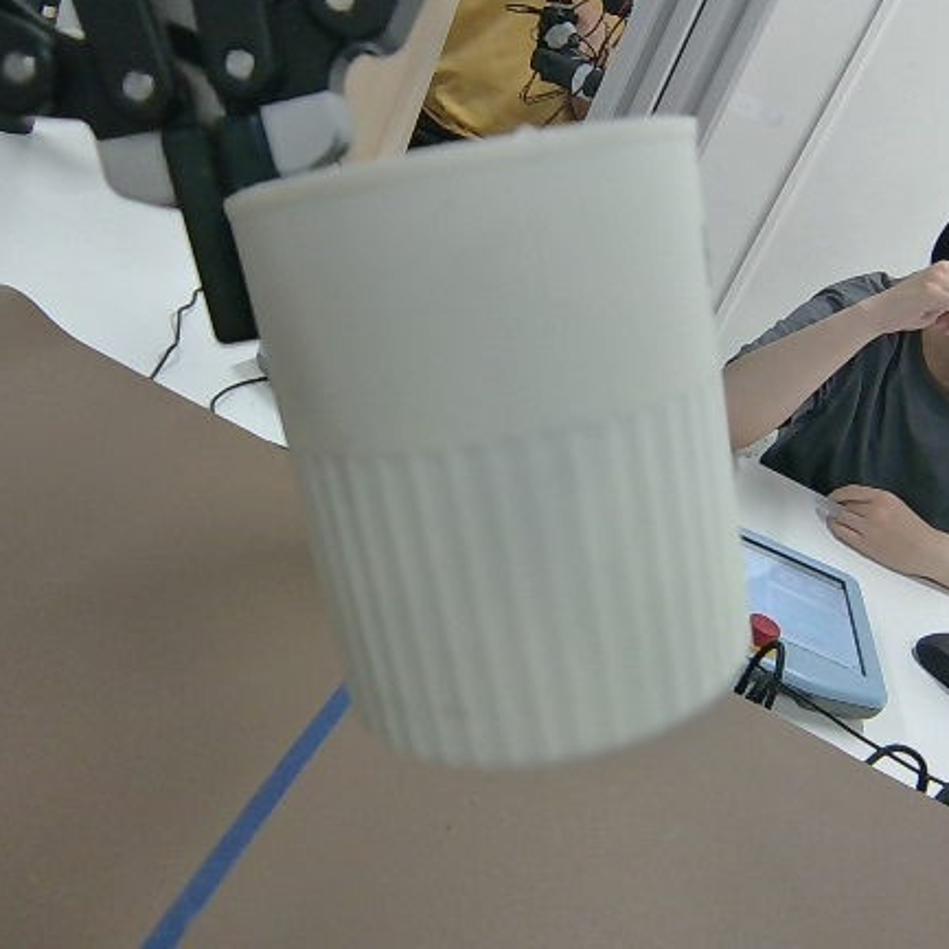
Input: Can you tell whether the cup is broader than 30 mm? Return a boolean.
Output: True
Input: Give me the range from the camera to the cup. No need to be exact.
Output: 118 mm
